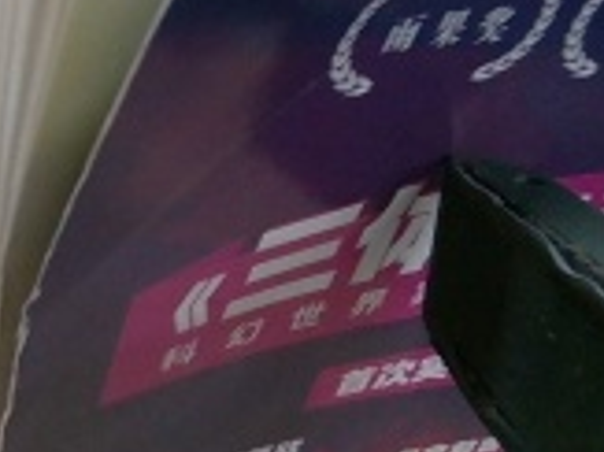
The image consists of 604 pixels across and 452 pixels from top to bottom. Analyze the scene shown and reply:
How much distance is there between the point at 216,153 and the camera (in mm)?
92

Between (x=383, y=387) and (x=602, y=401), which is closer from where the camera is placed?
(x=602, y=401)

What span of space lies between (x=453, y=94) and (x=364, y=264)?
0.024 m

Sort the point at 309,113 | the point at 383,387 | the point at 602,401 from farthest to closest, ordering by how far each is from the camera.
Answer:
1. the point at 383,387
2. the point at 309,113
3. the point at 602,401

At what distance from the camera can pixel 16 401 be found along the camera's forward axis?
0.098 metres

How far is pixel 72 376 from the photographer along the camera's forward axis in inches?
3.96

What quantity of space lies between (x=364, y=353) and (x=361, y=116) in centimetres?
4.2

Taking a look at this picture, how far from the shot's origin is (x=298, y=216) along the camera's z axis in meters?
0.105

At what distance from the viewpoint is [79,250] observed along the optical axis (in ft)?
0.292

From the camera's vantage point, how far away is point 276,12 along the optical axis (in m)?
0.084

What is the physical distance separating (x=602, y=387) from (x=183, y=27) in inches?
1.95

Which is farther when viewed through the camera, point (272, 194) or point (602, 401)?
point (272, 194)

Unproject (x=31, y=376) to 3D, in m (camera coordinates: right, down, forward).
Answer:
(-0.034, 0.019, 0.097)

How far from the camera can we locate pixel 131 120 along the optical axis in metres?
0.082

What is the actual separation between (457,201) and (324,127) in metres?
0.017

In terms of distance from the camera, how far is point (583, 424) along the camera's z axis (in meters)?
0.079

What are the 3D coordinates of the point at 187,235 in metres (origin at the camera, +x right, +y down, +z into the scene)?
(-0.014, 0.001, 0.097)

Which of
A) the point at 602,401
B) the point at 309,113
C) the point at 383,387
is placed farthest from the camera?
the point at 383,387

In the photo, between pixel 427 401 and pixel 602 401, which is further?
pixel 427 401

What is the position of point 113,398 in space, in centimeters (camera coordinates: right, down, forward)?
(-2.6, 2.4, 10.8)

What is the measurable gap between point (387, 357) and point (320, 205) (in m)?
0.035

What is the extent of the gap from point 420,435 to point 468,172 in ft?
0.202

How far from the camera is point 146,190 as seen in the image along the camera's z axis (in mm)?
89
